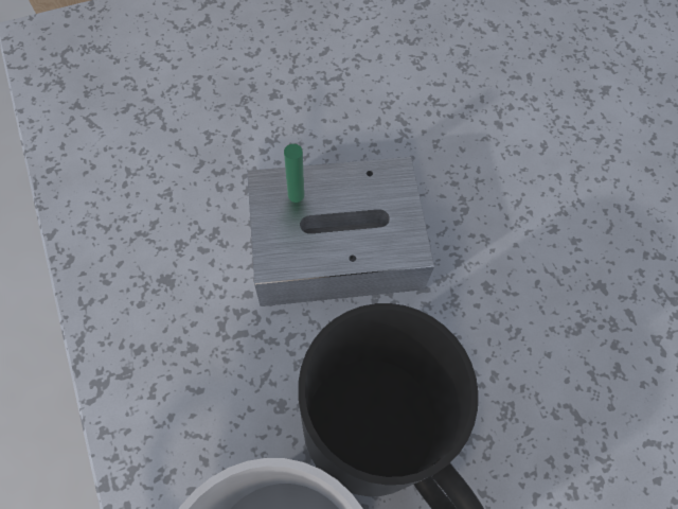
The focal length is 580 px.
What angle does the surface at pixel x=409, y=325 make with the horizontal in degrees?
90
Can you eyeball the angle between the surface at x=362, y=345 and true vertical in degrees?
0
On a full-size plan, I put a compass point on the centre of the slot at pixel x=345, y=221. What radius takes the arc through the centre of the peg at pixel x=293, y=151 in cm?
3
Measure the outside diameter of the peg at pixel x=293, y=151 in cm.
1
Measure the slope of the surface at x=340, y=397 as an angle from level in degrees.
0
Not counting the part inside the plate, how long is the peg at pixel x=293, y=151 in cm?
4
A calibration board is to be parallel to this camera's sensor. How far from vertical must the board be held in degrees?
65
